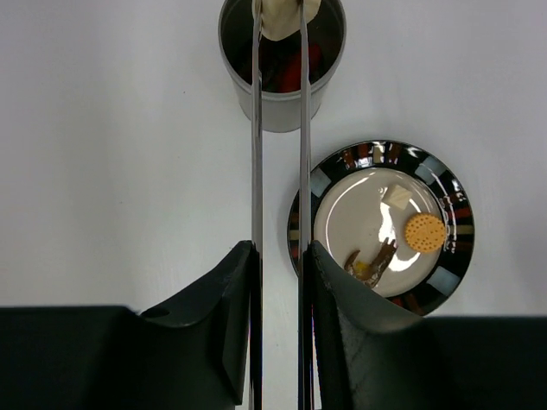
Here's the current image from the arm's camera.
Checking: how far is the spot at pixel <69, 13> from my camera right now? 42.8 centimetres
What's the depth to the spot at pixel <516, 97>? 41.9 centimetres
83 centimetres — is the spot at pixel <427, 158> closer than that to the camera? yes
Estimate the camera's range to the spot at pixel <15, 312>. 3.5 centimetres
